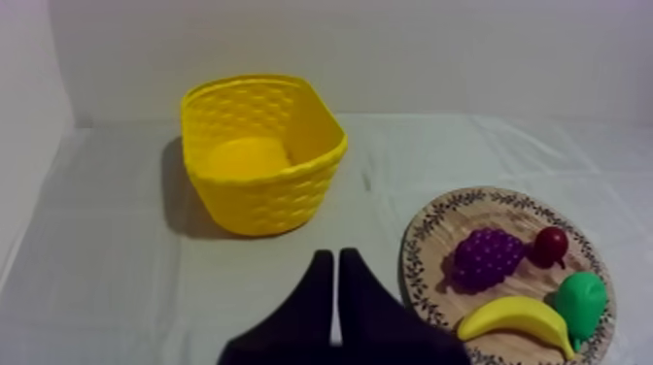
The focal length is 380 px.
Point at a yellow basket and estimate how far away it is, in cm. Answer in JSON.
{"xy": [239, 108], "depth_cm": 57.1}
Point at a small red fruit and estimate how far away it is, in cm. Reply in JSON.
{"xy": [552, 244], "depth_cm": 43.6}
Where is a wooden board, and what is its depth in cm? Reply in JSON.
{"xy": [472, 208], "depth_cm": 52.5}
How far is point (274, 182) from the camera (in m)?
0.389
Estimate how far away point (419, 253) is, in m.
0.454
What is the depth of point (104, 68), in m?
0.555
